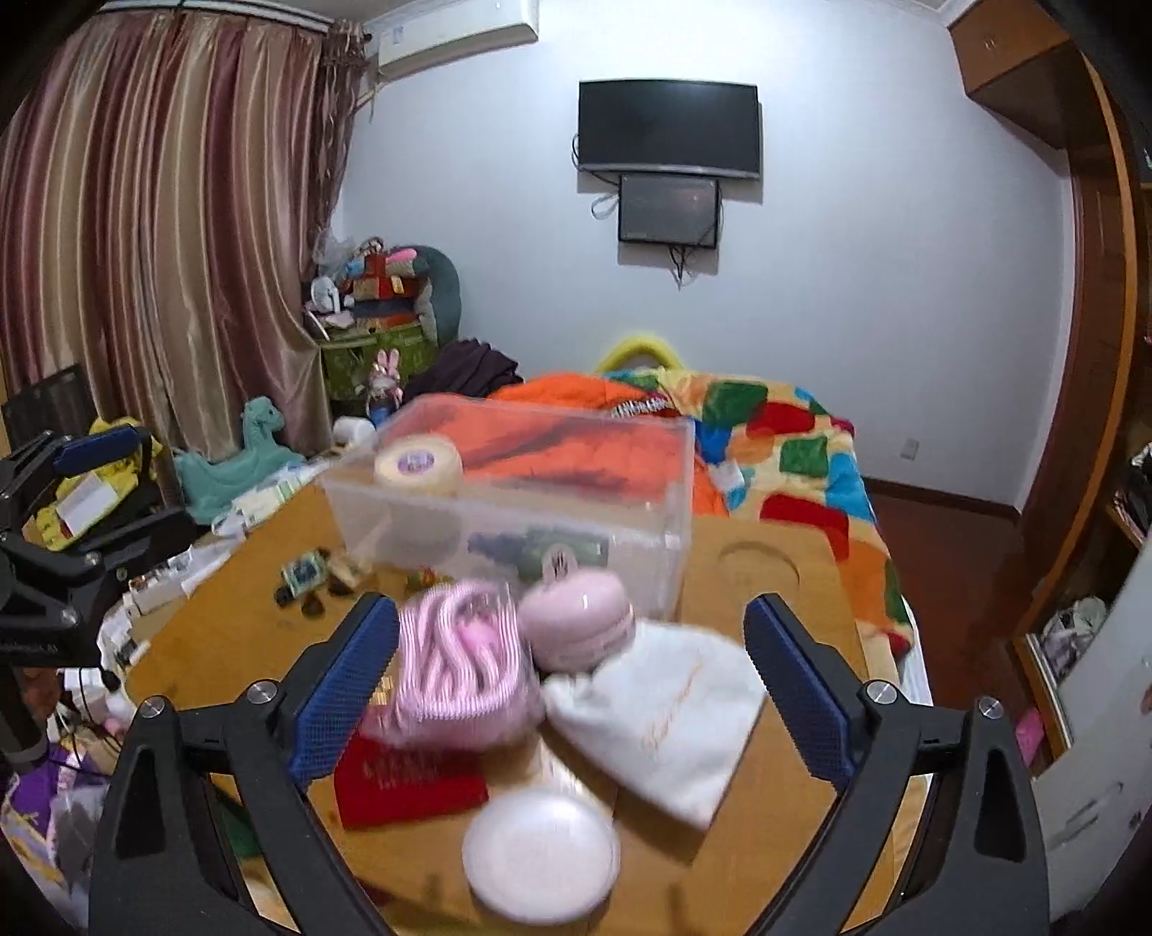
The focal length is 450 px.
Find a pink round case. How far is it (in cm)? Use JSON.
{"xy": [577, 613], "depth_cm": 21.0}
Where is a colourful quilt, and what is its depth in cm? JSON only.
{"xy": [785, 447], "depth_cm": 76.7}
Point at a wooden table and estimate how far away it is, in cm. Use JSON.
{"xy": [764, 577], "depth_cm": 31.5}
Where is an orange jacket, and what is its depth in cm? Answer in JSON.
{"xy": [577, 425], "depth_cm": 38.3}
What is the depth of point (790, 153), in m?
1.243
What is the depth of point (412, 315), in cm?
185.6
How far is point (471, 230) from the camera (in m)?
1.783
